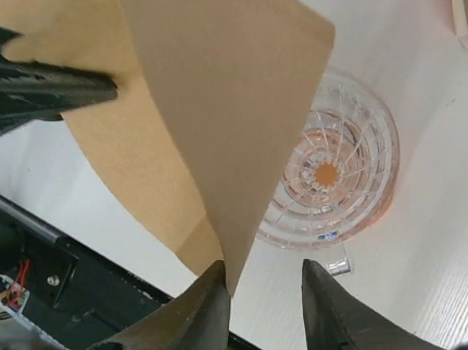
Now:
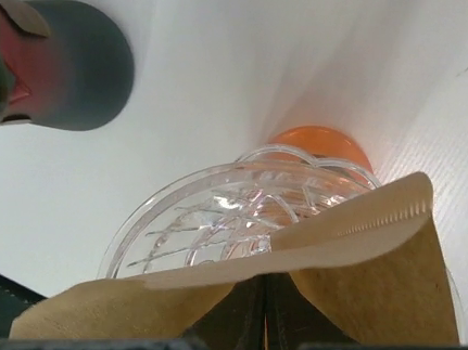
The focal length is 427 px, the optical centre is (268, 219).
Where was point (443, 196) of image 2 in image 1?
[447, 189]
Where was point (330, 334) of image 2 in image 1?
on the gripper
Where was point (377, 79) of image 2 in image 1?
[391, 111]
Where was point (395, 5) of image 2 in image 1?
[400, 65]
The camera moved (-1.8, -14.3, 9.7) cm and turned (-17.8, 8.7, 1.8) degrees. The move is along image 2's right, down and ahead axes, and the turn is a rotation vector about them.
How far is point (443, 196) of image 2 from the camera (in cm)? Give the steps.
Same point in image 1: (447, 189)
Lens distortion: small
With the camera's turn undone = (447, 189) rotated by (17.8, -8.7, -1.8) degrees = (381, 48)
Parallax in y = 48 - 196 = -148 px
Pixels from centre = 48 - 219 = -171 px
Depth = (focal length × move down - pixels from centre × move ahead) / parallax = (427 × (-14.3) - (-171) × 9.7) / (-148) = (-6106.1 - (-1658.7)) / (-148) = -4447.4 / (-148) = 30.0 cm
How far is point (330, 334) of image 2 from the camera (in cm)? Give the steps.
Same point in image 1: it moves with the camera, so can't triangulate
Depth by eye ≈ 8.2 cm
